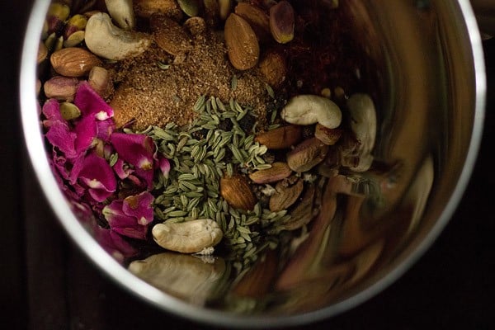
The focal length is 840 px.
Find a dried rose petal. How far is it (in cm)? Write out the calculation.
Pixel: (136, 153)
Opposite edges: (121, 133), (152, 187)
Size in the image = sqrt((152 - 121)^2 + (187 - 133)^2) = 62 px
Physical size ≈ 2.3 cm
Distance from the camera = focal length * physical size / size in the image = 840 * 2.3 / 62 = 31.2 cm
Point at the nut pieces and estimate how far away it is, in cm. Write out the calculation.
Pixel: (187, 235)
Opposite edges: (153, 237), (222, 233)
Size in the image = sqrt((222 - 153)^2 + (237 - 233)^2) = 69 px
Physical size ≈ 2.5 cm
Distance from the camera = focal length * physical size / size in the image = 840 * 2.5 / 69 = 30.4 cm
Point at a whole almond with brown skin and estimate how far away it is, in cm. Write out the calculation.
Pixel: (241, 43)
Opposite edges: (233, 13), (247, 68)
Size in the image = sqrt((247 - 233)^2 + (68 - 13)^2) = 57 px
Physical size ≈ 2.1 cm
Distance from the camera = focal length * physical size / size in the image = 840 * 2.1 / 57 = 30.9 cm
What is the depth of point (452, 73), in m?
0.272
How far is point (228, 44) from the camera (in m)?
0.316
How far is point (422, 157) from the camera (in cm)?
28.1
